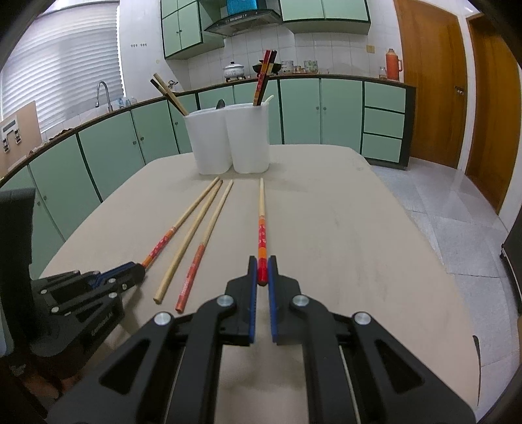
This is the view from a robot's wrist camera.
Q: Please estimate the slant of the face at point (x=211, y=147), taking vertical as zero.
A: Approx. 5 deg
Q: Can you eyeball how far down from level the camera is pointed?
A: Approx. 35 deg
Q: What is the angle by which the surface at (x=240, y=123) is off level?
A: Approx. 84 deg
